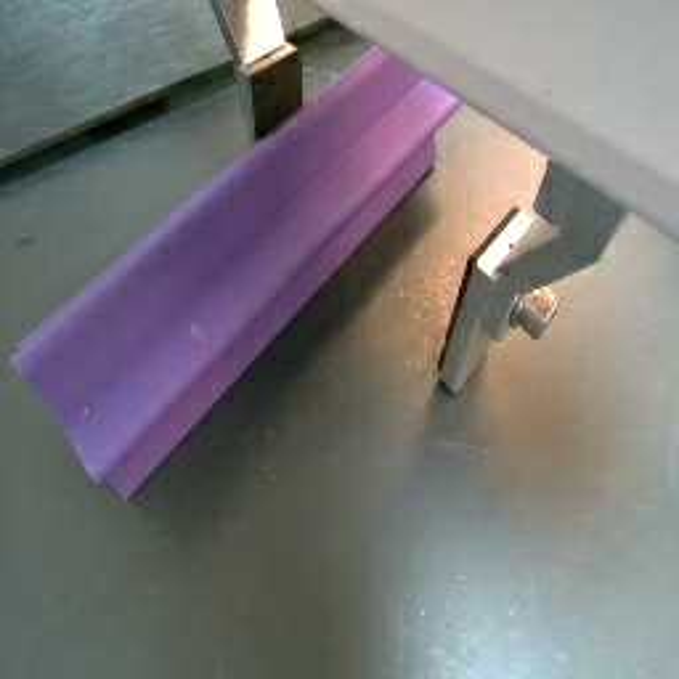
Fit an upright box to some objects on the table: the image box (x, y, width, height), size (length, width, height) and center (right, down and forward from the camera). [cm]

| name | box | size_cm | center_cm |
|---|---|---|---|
| purple plastic profile | [13, 50, 446, 449] | [14.5, 2.4, 4.1] | [-1.5, -2.3, 13.2] |

